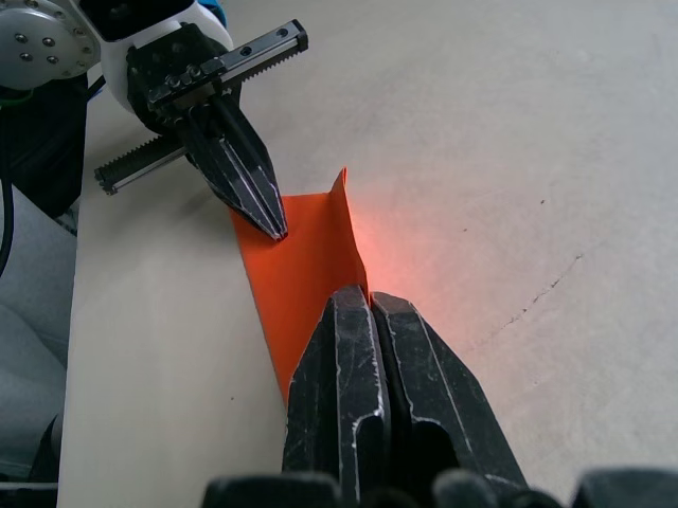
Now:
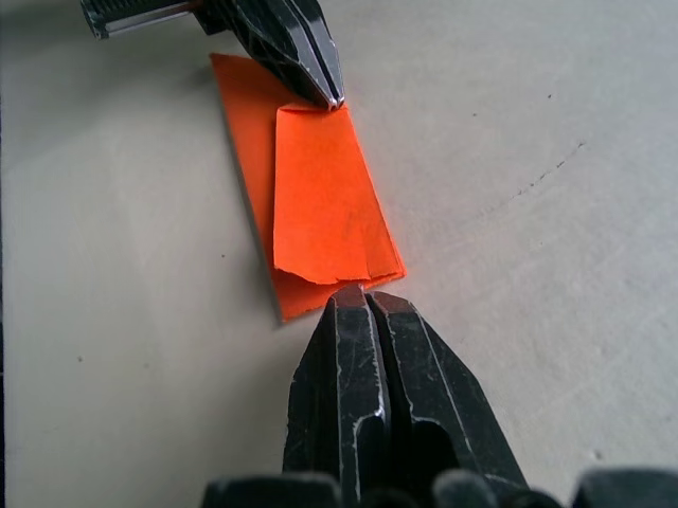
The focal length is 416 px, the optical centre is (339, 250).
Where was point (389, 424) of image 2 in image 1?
on the gripper
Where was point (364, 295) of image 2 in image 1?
on the gripper
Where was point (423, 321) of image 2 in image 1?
on the gripper
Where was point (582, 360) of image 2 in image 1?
hidden
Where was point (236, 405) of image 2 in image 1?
out of view
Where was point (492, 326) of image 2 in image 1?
hidden
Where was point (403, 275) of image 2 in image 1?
hidden
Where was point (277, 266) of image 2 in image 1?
hidden
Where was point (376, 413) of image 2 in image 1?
on the gripper
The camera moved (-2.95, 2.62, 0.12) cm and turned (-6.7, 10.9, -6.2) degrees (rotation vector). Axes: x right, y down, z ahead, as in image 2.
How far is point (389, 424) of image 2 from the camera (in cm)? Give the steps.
Same point in image 1: it moves with the camera, so can't triangulate
Depth: about 6.0 cm
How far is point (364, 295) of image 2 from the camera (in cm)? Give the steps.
Same point in image 1: it moves with the camera, so can't triangulate
Depth: about 9.8 cm
